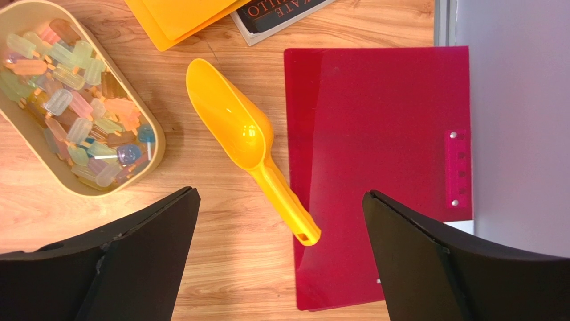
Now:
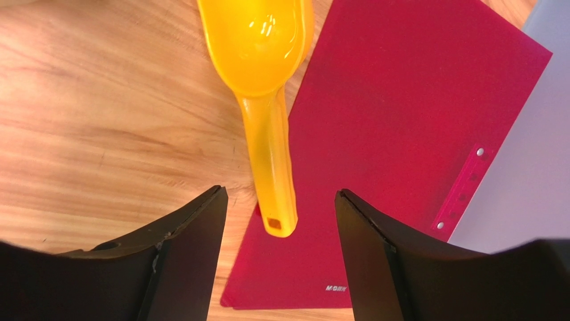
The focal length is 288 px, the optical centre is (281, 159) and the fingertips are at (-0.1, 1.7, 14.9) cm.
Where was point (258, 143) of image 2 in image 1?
[266, 191]
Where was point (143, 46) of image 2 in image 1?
[200, 166]
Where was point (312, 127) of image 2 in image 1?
[307, 170]
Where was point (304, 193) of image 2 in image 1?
[320, 213]
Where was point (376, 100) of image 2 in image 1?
[344, 137]
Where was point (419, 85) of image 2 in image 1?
[371, 114]
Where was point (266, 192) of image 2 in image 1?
[287, 218]
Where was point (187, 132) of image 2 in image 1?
[235, 200]
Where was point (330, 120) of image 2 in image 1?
[317, 162]
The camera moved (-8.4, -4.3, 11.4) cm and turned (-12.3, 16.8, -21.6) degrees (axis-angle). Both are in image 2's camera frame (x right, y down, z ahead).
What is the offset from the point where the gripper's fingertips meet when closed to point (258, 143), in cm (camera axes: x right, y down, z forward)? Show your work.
Same point in image 1: (266, 191)
Lens distortion: small
Corrected for the turn = (266, 191) rotated by (12.3, -16.8, 21.6) degrees = (179, 105)
Disparity in x = 179 − 258 = -79 px
Pixels from centre = 179 − 281 = -102 px
Depth = (focal length × move right − pixels from centre × move ahead) / disparity = (288 × (-8.4) − (-102) × 11.4) / (-79) = (-2419.2 − (-1162.8)) / (-79) = -1256.4 / (-79) = 15.9 cm
Right of the camera = (x − centre x) × depth / focal length = (258 − 281) × 15.9 / 288 = -1.3 cm
Down from the camera = (y − centre y) × depth / focal length = (143 − 159) × 15.9 / 288 = -0.9 cm
Offset = (right, down, depth) − fingertips = (-1.3, -0.9, 15.9) − (-0.1, 1.7, 14.9) = (-1.2, -2.6, 1.0) cm
Between the fingers? no
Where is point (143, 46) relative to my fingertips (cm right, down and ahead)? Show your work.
Same point in image 1: (200, 166)
Lens distortion: small, but the parallax is too slight for a reliable depth
Estimated depth ≈ 16.3 cm
Right of the camera = (x − centre x) × depth / focal length = (143 − 281) × 16.3 / 288 = -7.8 cm
Down from the camera = (y − centre y) × depth / focal length = (46 − 159) × 16.3 / 288 = -6.4 cm
Offset = (right, down, depth) − fingertips = (-7.8, -6.4, 16.3) − (-0.1, 1.7, 14.9) = (-7.7, -8.1, 1.4) cm
Between the fingers? no
